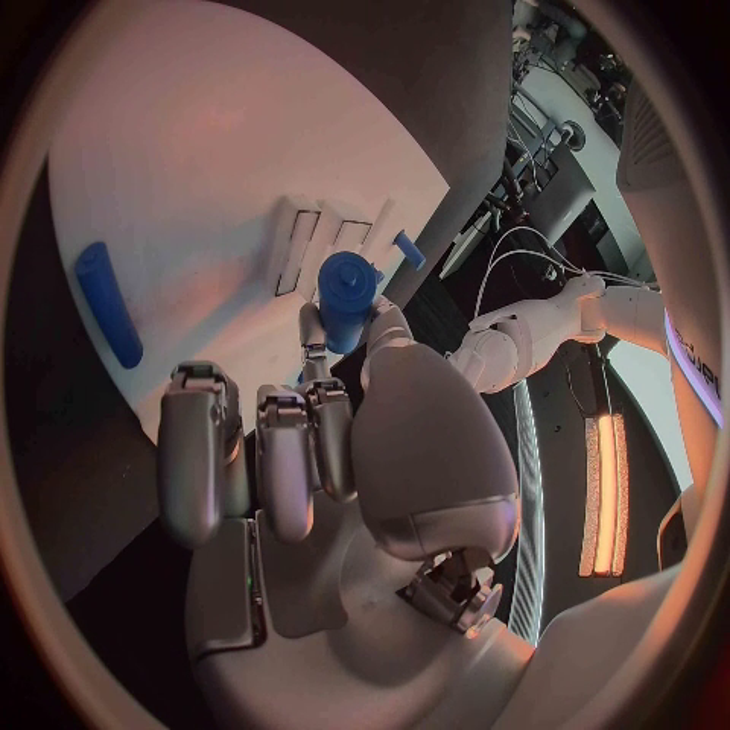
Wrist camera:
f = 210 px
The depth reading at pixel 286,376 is 0.292 m.
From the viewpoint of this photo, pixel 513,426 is 2.101 m away.
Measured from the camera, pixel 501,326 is 0.298 m away.
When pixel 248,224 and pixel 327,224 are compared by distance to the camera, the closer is pixel 248,224.
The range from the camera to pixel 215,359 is 0.141 m.
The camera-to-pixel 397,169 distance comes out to 0.149 m.
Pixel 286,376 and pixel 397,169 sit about 0.253 m from each other.
